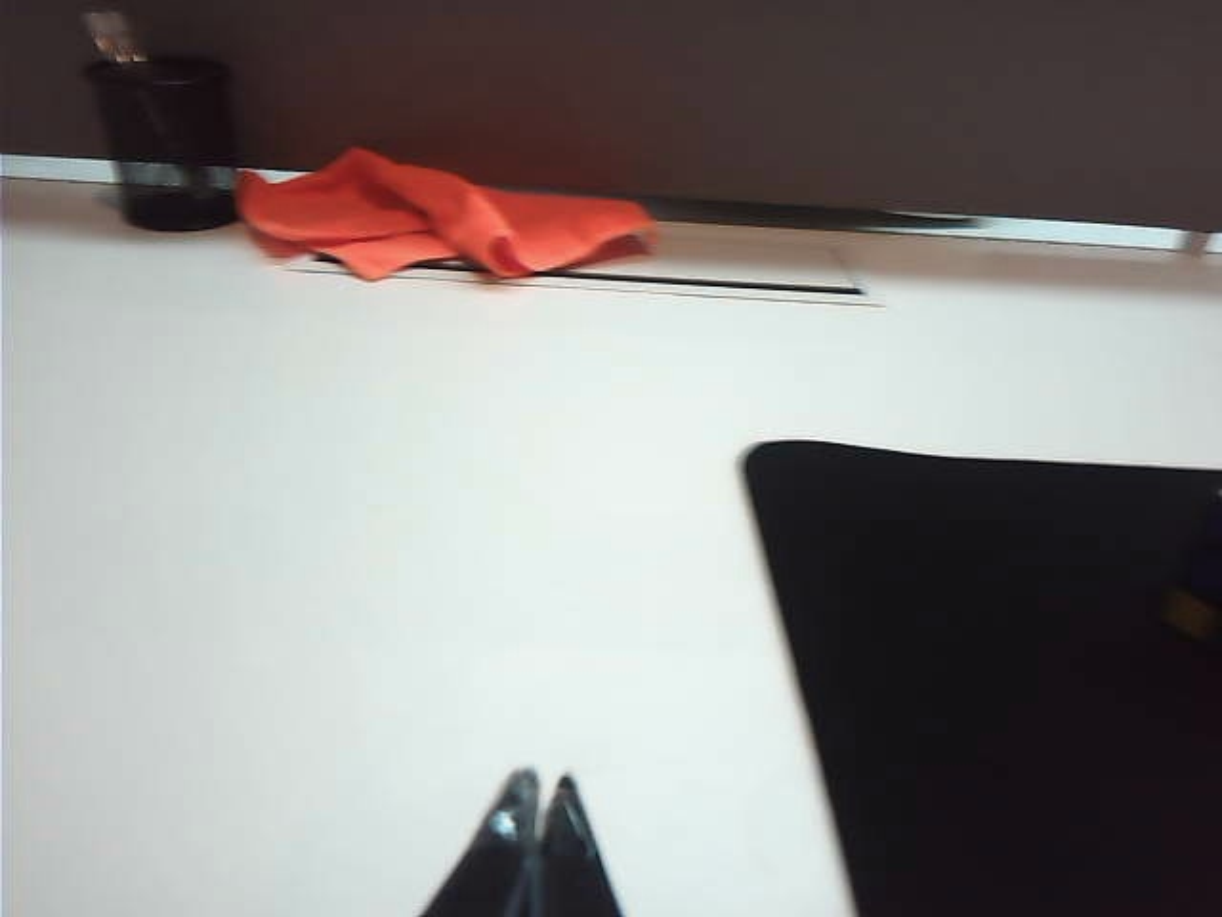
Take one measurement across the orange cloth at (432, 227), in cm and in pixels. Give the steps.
True size ~ 25.5 cm
Opposite edges: (236, 189), (587, 257)
Size in pixels = sqrt((587 - 236)**2 + (257 - 189)**2) = 358 px
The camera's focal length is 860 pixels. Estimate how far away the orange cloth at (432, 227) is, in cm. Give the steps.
Depth = focal length * true size / size in pixels = 860 * 25.5 / 358 = 61.3 cm
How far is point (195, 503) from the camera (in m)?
0.35
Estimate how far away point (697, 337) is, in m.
0.52
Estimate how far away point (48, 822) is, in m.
0.23
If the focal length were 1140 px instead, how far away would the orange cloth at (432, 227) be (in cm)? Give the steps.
Depth = focal length * true size / size in pixels = 1140 * 25.5 / 358 = 81.2 cm
